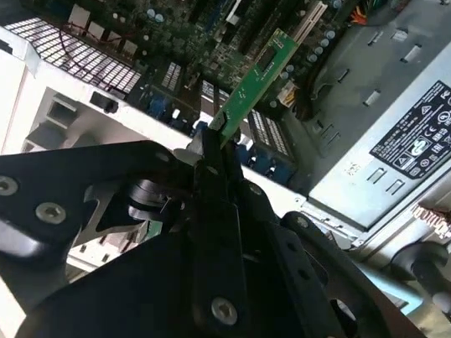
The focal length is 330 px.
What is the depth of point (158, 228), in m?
0.117
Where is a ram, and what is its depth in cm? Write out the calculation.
Pixel: (257, 79)
Edges: (220, 133), (289, 36)
Size in pixels = √((289 − 220)² + (133 − 36)²) = 119 px
True size ≈ 5.3 cm
Depth = focal length × true size ÷ size in pixels = 330 × 5.3 ÷ 119 = 14.7 cm
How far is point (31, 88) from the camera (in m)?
0.408
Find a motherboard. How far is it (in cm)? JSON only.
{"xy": [202, 2], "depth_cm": 33.1}
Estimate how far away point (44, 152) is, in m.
0.092
